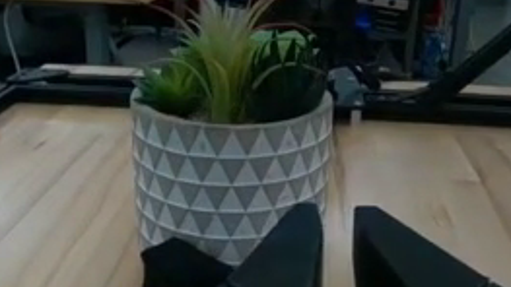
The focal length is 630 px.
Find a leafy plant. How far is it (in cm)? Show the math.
Location: (241, 76)
Edge pixels: (229, 122), (236, 11)
Span in the image = √((236 - 229)² + (122 - 11)²) = 111 px
True span ≈ 6.8 cm
Distance from the camera = focal length · true span / span in the image = 630 · 6.8 / 111 = 38.6 cm
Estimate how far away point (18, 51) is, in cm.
272.4
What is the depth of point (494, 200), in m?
0.587
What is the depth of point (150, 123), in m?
0.385
